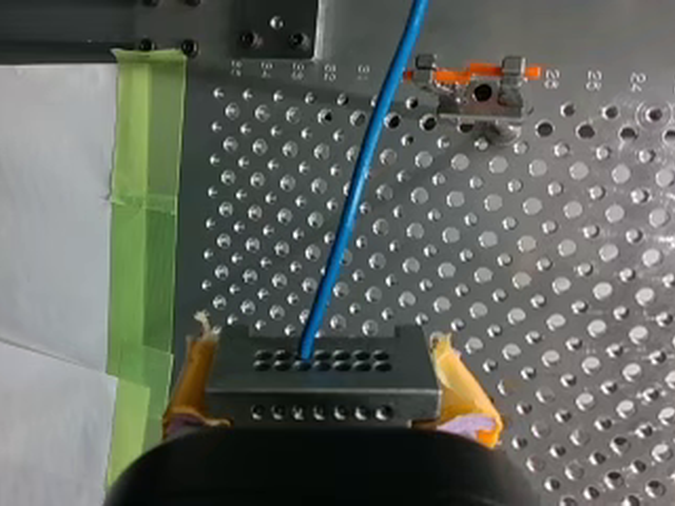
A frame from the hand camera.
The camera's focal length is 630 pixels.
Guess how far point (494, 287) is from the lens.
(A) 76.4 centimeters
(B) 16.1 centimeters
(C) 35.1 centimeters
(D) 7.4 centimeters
(C)
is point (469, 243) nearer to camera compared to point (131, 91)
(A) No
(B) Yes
(B)
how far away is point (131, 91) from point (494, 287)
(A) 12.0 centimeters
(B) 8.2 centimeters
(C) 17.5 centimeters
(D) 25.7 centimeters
(D)
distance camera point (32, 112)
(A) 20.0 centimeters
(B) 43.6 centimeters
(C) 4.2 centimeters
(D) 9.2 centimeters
(B)
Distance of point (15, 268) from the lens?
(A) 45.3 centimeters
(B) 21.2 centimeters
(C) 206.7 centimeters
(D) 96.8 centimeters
(A)
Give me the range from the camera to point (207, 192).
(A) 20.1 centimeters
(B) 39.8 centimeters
(B)
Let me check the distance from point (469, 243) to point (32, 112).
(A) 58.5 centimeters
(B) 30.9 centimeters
(B)
